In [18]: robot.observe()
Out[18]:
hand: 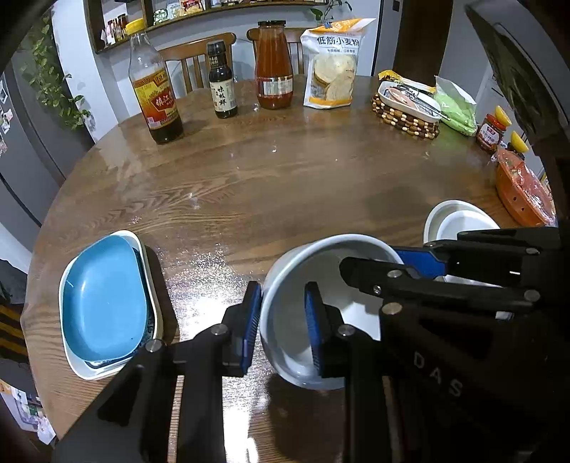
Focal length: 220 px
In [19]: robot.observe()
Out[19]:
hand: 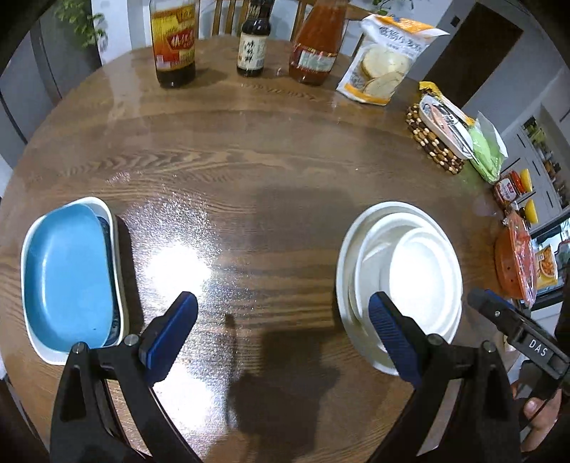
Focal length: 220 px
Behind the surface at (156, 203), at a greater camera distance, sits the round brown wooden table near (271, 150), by 2 in.
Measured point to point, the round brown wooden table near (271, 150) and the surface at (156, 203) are 5 in apart.
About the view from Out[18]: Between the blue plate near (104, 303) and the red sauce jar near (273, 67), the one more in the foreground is the blue plate.
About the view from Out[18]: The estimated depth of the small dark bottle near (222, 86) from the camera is 12 in.
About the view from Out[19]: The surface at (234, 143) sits 9 in from the camera.
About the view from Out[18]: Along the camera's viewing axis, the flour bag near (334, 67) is 12 in out.
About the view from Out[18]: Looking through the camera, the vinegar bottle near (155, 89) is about 10 in away.
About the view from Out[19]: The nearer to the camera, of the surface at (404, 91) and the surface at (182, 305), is the surface at (182, 305).
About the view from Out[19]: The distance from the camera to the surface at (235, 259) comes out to 7 in.
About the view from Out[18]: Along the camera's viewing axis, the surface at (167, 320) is 7 in out.
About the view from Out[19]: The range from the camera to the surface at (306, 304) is 7 in.
